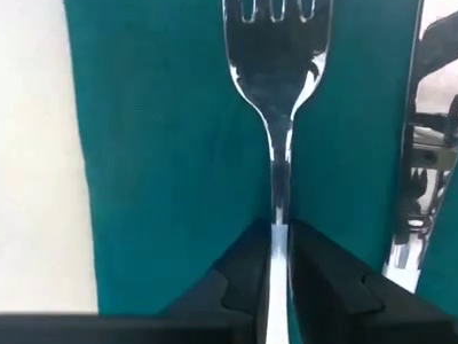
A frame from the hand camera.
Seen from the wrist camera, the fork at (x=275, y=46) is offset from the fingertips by 0.3 centimeters to the left.
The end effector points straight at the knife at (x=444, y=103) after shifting 4.1 centimeters to the right and 3.9 centimeters up.
